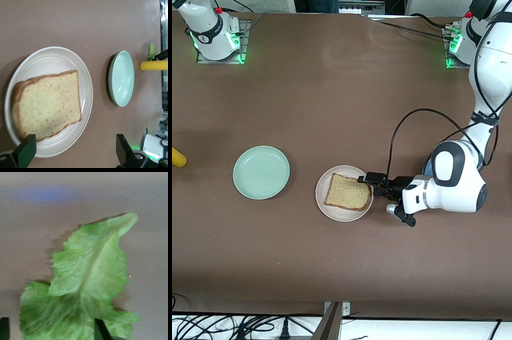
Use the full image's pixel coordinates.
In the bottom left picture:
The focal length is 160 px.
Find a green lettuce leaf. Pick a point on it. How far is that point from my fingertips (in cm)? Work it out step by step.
Where the fingertips would meet: pixel (52, 323), depth ~ 16.4 cm
Green lettuce leaf: pixel (83, 293), depth ~ 14.1 cm
Forward = object depth - fingertip depth = 14.1 - 16.4 = -2.3 cm
Right of the fingertips ~ 2.8 cm
Down from the fingertips ~ -3.5 cm
Total distance = sqrt(forward**2 + right**2 + down**2) = sqrt((-2.3)**2 + 2.8**2 + (-3.5)**2) = 5.0 cm
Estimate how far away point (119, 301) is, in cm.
16.2
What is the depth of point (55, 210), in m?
0.120
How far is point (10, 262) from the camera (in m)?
0.144
